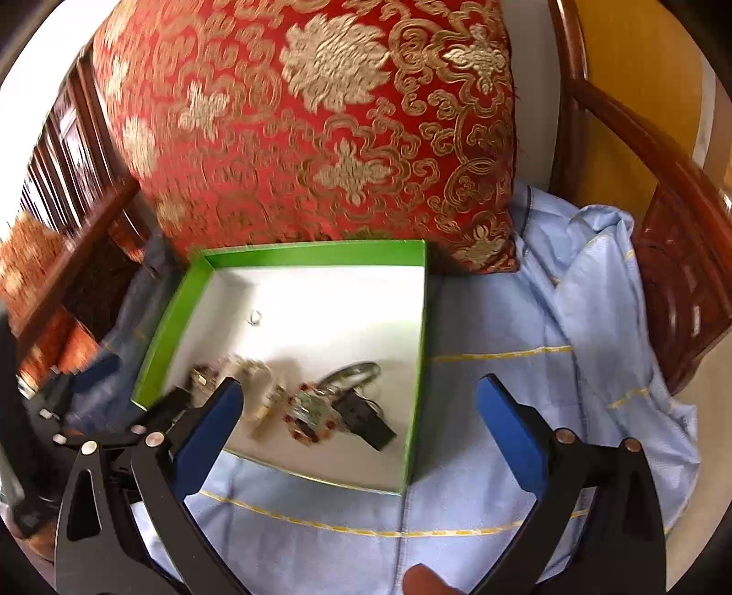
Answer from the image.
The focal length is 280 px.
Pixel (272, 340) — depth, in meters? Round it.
about 0.30 meters
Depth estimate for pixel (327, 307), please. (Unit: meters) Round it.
about 0.31 meters
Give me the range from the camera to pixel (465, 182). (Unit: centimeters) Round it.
about 20 centimeters
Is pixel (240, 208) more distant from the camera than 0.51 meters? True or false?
false
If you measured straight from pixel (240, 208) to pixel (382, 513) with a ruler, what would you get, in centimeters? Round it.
about 30 centimeters
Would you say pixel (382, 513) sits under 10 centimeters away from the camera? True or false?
false
